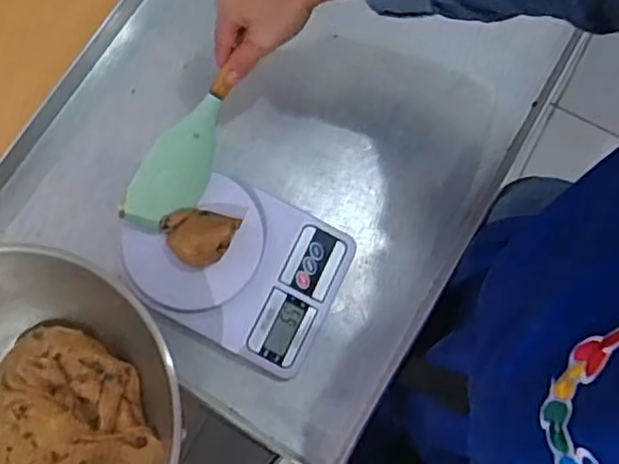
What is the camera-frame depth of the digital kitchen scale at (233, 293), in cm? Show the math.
Edge pixels: (123, 227), (316, 331)
Actual span parallel to the image plane ≈ 19.5 cm
Span in the image = √((316 - 123)² + (331 - 227)²) = 219 px
Focal length ≈ 680 px
Distance = focal length × actual span / span in the image = 680 × 19.5 / 219 = 60.5 cm
